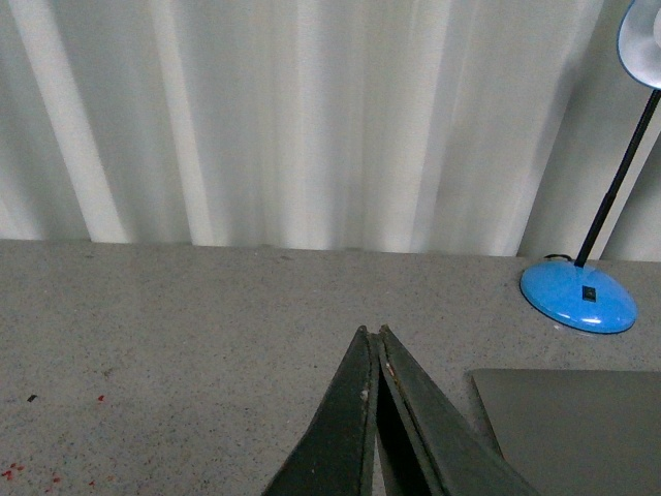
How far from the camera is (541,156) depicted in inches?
21.43

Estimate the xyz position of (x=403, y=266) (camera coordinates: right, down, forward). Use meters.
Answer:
(0.106, 0.017, 0.598)

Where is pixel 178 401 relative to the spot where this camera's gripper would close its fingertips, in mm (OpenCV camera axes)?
(-150, 115, 278)

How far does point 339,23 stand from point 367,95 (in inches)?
3.57

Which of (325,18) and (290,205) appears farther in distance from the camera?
(290,205)

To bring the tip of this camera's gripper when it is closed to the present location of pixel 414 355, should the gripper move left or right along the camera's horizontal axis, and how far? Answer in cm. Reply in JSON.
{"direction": "right", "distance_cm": 8.2}

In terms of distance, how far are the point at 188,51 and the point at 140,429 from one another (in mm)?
407

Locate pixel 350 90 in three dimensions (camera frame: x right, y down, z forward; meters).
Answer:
(0.025, -0.206, 0.517)

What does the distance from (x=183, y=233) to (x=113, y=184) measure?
0.12m

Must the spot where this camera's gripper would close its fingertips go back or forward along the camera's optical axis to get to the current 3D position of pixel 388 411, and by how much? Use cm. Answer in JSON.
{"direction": "back", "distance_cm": 2.1}

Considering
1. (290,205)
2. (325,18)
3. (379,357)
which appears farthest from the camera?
(290,205)

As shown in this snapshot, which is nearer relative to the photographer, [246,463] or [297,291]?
[246,463]

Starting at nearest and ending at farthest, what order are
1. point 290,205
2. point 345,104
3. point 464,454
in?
point 464,454
point 345,104
point 290,205

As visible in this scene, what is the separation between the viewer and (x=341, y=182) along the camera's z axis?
583 mm

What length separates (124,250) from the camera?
0.61 m

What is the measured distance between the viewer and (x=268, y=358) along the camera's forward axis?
1.415 ft

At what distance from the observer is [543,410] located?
0.38 m

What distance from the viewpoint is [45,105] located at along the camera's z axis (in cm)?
52.0

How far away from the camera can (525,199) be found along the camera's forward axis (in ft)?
1.90

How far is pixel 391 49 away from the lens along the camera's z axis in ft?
1.59

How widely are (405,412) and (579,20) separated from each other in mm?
548

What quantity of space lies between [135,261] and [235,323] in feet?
0.68

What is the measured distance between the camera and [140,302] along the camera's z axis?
503mm

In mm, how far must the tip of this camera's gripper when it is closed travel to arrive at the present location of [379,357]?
17

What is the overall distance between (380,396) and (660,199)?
2.261 feet

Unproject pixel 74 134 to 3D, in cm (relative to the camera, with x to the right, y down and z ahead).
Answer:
(-33.2, -15.5, 53.1)

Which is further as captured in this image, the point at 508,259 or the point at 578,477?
the point at 508,259
